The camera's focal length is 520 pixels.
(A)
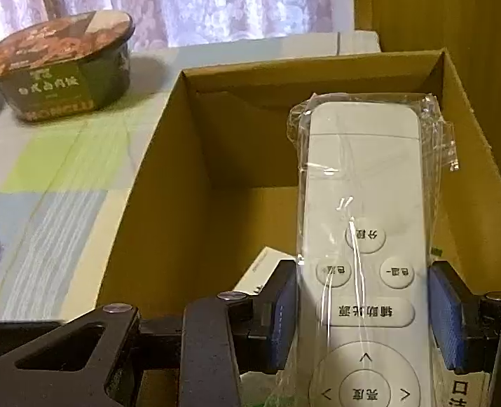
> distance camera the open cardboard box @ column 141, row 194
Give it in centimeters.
32
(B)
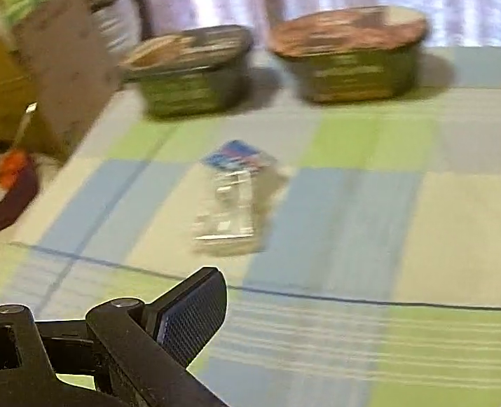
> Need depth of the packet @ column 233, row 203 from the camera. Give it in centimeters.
54
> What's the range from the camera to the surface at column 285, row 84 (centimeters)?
75
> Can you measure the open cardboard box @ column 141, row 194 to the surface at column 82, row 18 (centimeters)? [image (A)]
41
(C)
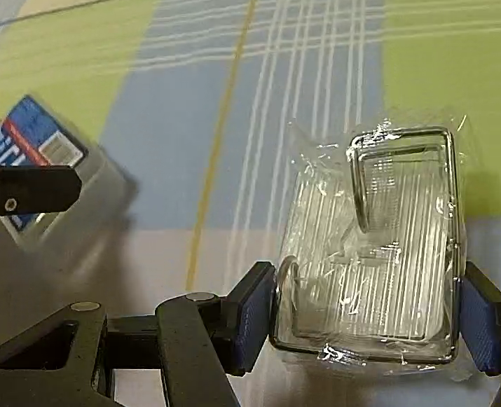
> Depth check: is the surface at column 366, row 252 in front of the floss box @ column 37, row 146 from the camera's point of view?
yes
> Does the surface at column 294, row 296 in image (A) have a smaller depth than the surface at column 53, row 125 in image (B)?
yes
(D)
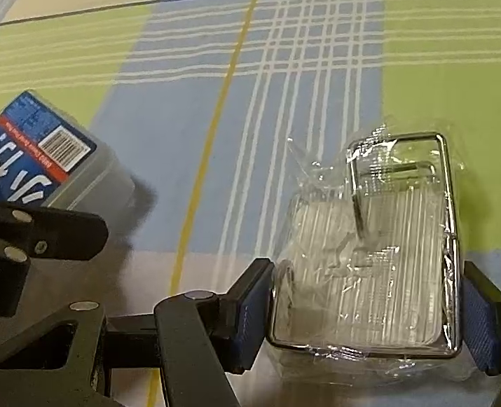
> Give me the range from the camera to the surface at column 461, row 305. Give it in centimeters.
12
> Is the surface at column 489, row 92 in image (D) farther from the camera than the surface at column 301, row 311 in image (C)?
yes
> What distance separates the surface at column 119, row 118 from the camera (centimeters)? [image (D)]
26
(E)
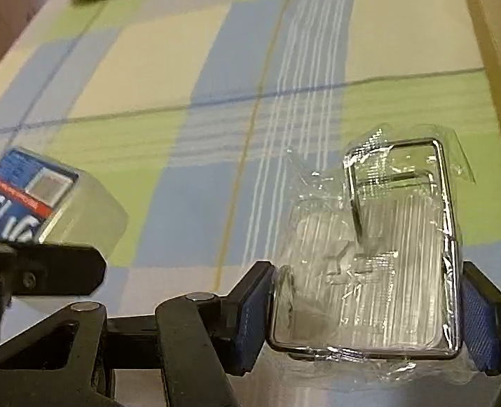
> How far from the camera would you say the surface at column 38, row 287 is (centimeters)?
16
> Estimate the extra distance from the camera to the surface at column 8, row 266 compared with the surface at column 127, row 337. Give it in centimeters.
5
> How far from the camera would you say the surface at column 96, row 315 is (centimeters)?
9
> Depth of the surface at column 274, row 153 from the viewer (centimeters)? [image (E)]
40
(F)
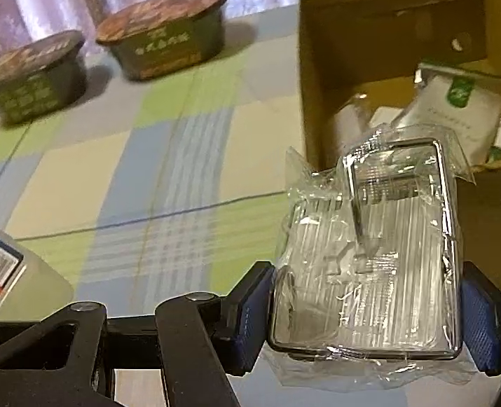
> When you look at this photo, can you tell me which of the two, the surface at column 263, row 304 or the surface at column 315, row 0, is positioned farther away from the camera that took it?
surface at column 315, row 0
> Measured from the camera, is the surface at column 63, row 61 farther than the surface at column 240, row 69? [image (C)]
yes
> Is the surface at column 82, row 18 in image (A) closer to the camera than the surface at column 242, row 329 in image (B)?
no
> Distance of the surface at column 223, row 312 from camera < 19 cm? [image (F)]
yes
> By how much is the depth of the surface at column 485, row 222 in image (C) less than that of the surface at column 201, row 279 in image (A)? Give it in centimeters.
24
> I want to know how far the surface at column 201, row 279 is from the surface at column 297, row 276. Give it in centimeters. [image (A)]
28
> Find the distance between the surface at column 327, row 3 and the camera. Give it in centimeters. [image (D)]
27
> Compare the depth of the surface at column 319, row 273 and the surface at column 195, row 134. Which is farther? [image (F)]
surface at column 195, row 134
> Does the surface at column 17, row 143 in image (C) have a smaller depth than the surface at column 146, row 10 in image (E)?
yes
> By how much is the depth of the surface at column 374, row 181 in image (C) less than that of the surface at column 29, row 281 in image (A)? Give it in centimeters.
30
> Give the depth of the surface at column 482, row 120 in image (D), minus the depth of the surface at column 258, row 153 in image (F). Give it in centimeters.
-37
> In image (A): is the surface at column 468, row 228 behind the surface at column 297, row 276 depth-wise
yes
